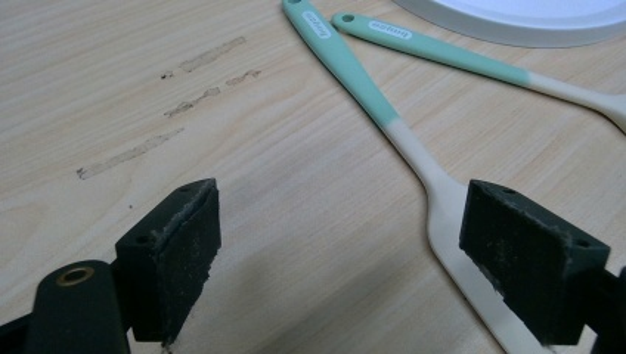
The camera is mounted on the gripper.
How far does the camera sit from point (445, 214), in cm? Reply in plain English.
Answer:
The distance between the lens and point (445, 214) is 13.3 centimeters.
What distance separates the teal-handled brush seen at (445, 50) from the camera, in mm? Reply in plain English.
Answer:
The depth of the teal-handled brush seen at (445, 50) is 170 millimeters.
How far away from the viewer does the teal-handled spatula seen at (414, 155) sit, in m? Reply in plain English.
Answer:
The teal-handled spatula seen at (414, 155) appears at a camera distance of 0.144 meters.
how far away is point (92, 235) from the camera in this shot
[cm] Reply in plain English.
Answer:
In this image, the depth of point (92, 235) is roughly 12.7 centimeters.
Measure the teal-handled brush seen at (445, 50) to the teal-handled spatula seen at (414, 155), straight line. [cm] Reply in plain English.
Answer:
Taking depth into account, the teal-handled brush seen at (445, 50) and the teal-handled spatula seen at (414, 155) are 6.8 centimeters apart.
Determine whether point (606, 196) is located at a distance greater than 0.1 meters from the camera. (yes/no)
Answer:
yes
